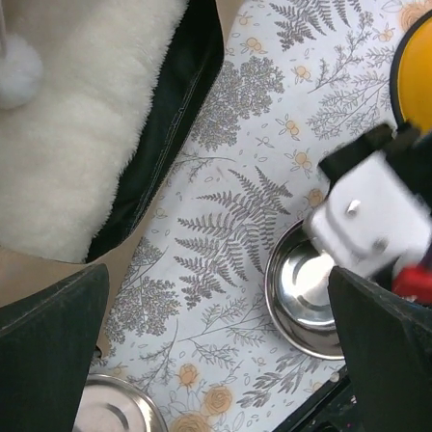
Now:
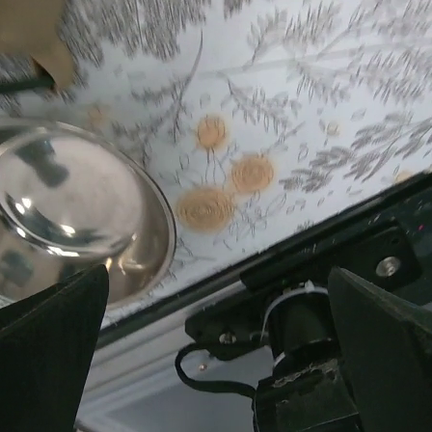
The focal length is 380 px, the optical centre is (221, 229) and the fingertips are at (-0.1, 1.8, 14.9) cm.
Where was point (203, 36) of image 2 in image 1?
[178, 321]
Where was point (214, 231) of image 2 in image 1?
out of view
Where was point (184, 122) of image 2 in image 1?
[171, 370]
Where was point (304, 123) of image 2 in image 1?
[243, 361]
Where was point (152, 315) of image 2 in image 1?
out of view
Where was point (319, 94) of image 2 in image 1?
[247, 342]
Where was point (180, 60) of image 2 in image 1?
[167, 334]
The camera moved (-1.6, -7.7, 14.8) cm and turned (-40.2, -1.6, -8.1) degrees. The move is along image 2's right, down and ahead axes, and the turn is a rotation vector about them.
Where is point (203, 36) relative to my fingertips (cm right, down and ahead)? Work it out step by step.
Match in image 1: (178, 321)
Lens distortion: small
Without the rotation = (178, 321) rotated by (40.2, 1.6, 8.1) degrees = (193, 33)
Shift in x = 193 - 203 = -10 px
Pixels from centre = 193 - 221 = -28 px
Depth = (focal length · move right - pixels from centre · move ahead) / shift = (380 · (-1.6) - (-28) · 14.8) / (-10) = (-608 - (-414.4)) / (-10) = -193.6 / (-10) = 19.4 cm
Right of the camera = (x - centre x) · depth / focal length = (203 - 221) · 19.4 / 380 = -0.9 cm
Down from the camera = (y - centre y) · depth / focal length = (36 - 229) · 19.4 / 380 = -9.9 cm
Offset = (right, down, depth) - fingertips = (-0.9, -9.9, 19.4) - (-0.1, 1.8, 14.9) = (-0.8, -11.7, 4.5) cm
Between the fingers? no
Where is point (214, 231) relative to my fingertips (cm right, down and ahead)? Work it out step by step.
Match in image 1: out of view, so can't triangulate
Depth by eye ≈ 27.3 cm
Right of the camera = (x - centre x) · depth / focal length = (214 - 221) · 27.3 / 380 = -0.5 cm
Down from the camera = (y - centre y) · depth / focal length = (231 - 229) · 27.3 / 380 = 0.1 cm
Offset = (right, down, depth) - fingertips = (-0.5, 0.1, 27.3) - (-0.1, 1.8, 14.9) = (-0.4, -1.7, 12.4) cm
Between the fingers? no
